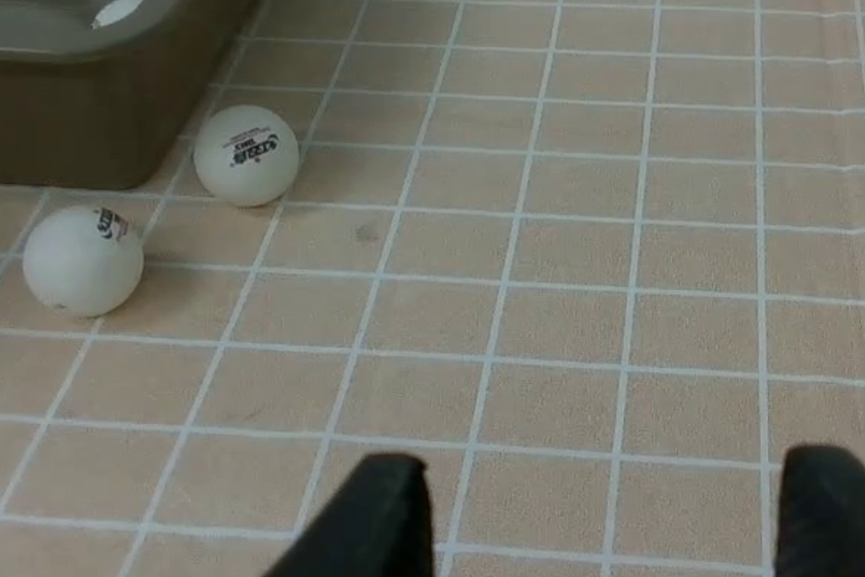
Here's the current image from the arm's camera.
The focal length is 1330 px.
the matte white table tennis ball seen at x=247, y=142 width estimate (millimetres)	39
